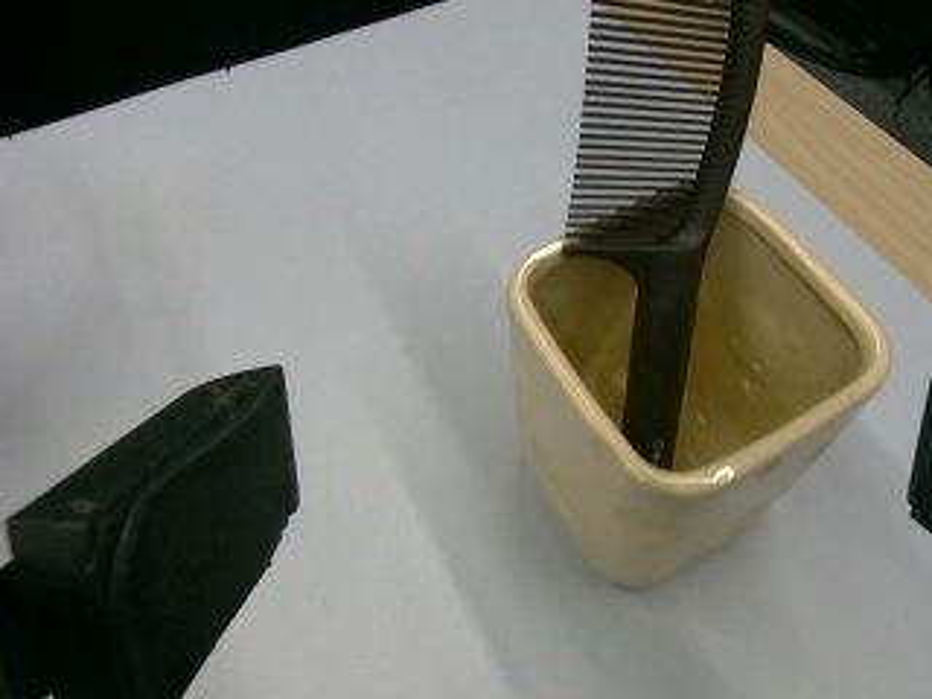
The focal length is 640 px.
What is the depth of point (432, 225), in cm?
33.2
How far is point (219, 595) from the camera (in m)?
0.07
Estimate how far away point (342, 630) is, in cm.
22.7
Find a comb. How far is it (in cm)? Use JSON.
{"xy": [694, 74], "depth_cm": 17.1}
